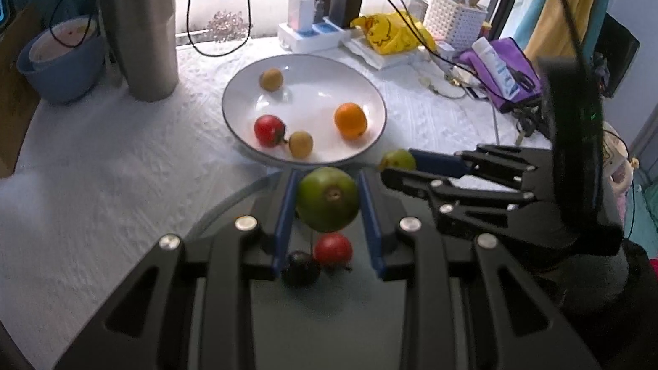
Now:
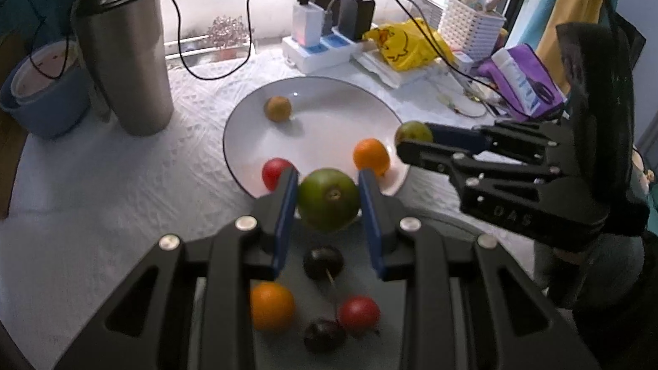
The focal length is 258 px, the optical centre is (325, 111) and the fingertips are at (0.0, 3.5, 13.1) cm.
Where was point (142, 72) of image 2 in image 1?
[155, 43]
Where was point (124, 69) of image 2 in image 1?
[140, 40]
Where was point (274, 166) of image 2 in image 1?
[266, 121]
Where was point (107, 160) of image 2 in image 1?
[116, 121]
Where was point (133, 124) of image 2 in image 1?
[142, 91]
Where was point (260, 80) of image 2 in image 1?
[256, 57]
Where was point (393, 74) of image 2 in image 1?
[377, 57]
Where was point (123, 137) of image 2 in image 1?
[132, 102]
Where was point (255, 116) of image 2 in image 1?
[251, 85]
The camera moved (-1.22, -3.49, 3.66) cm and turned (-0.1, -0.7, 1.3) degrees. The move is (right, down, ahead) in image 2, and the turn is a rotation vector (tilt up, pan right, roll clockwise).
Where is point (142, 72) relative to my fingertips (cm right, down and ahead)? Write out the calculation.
In image 1: (155, 43)
Lens distortion: too large to triangulate
Depth by eye ~ 19.2 cm
Right of the camera ~ -16.9 cm
Down from the camera ~ -3.6 cm
From the fingertips = (right, down, depth) - fingertips = (-16.9, -3.6, 19.2) - (0.0, 3.5, 13.1) = (-16.9, -7.1, 6.1) cm
Is that point where the fingertips would close? no
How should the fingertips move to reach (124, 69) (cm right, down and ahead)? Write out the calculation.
In image 1: (140, 40)
Lens distortion: too large to triangulate
Depth by eye ~ 17.6 cm
Right of the camera ~ -17.9 cm
Down from the camera ~ -3.8 cm
From the fingertips = (right, down, depth) - fingertips = (-17.9, -3.8, 17.6) - (0.0, 3.5, 13.1) = (-17.9, -7.3, 4.5) cm
Is that point where the fingertips would close? no
